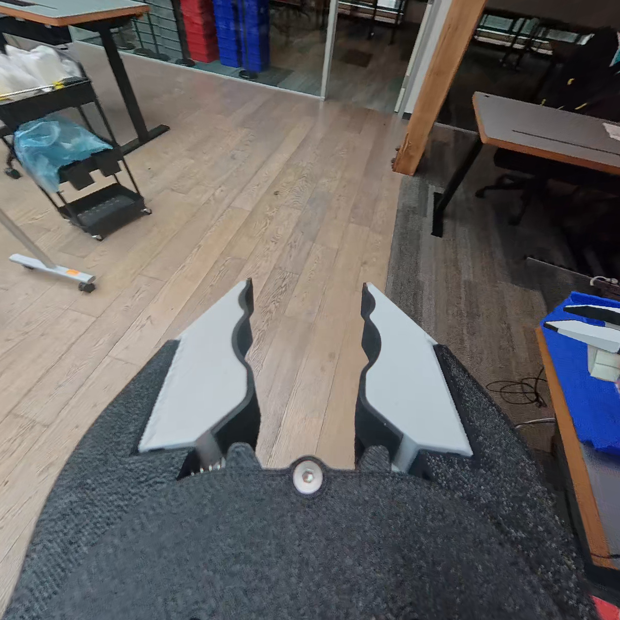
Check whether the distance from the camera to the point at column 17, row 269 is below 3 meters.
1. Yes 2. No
1. Yes
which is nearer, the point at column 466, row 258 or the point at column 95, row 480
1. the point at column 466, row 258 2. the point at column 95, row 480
2. the point at column 95, row 480
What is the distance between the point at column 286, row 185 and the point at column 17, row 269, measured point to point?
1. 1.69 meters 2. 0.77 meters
1. 1.69 meters
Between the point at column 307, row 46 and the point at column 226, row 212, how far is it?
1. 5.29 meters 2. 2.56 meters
2. 2.56 meters
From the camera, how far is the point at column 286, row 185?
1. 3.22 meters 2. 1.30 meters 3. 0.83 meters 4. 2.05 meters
4. 2.05 meters
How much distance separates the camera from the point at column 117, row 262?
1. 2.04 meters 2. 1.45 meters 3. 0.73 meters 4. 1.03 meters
2. 1.45 meters
